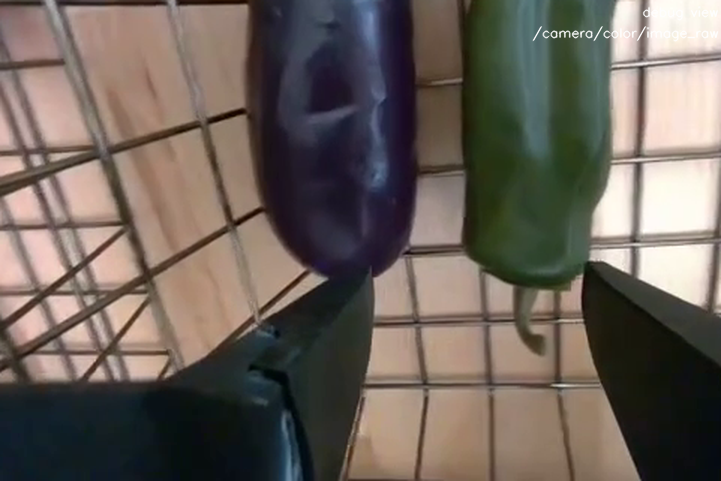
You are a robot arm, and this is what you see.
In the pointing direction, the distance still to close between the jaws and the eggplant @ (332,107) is 0.019m.
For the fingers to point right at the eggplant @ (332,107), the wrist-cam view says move up.
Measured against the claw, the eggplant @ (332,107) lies left.
